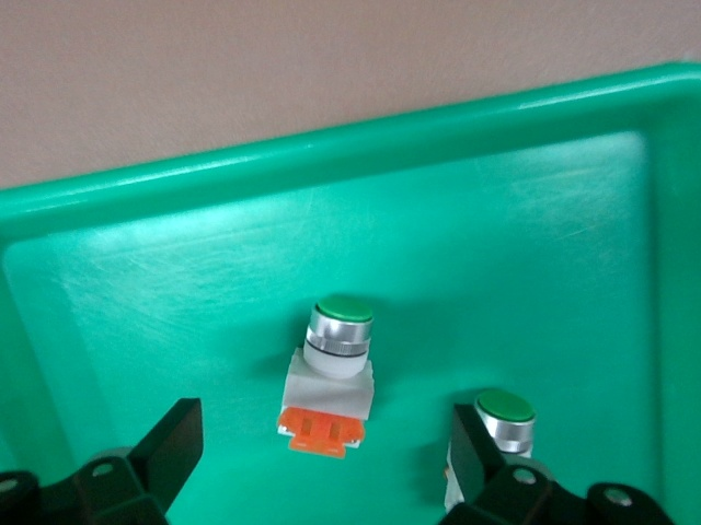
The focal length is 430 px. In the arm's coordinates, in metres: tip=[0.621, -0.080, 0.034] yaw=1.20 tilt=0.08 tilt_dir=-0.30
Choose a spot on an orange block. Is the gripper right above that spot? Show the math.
Orange block: pixel (322, 430)
Going straight down, the gripper lands at: (328, 413)
Gap right in the image ≈ -0.003 m
Gap up in the image ≈ -0.006 m
Image right, in the arm's axes = (cos(yaw), sin(yaw)) = (cos(1.20), sin(1.20)) = (0.362, 0.932)
Image up, in the arm's axes = (-sin(yaw), cos(yaw)) = (-0.932, 0.362)
Move = gap right · image right + gap up · image up = -0.003 · (0.362, 0.932) + (-0.006) · (-0.932, 0.362) = (0.005, -0.005) m
New position = tip + move = (0.621, -0.080) + (0.005, -0.005) = (0.626, -0.085) m
Length of the move = √(0.005² + (-0.005)²) = 0.007 m
Lined up (within 0.02 m)? 0.007 < 0.02, so yes
